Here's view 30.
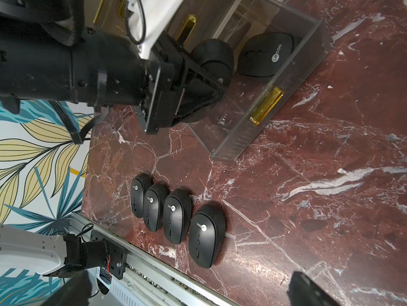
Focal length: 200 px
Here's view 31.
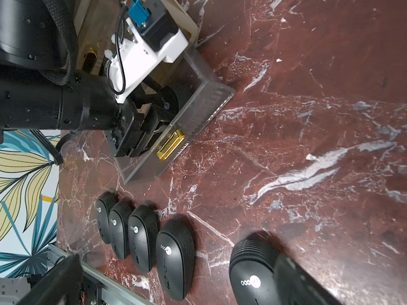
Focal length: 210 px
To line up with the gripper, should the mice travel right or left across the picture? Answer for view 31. right
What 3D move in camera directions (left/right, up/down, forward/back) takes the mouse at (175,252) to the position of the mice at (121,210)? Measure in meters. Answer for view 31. 0.099 m left / 0.020 m up / 0.110 m forward
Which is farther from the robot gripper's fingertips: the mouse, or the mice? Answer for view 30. the mice
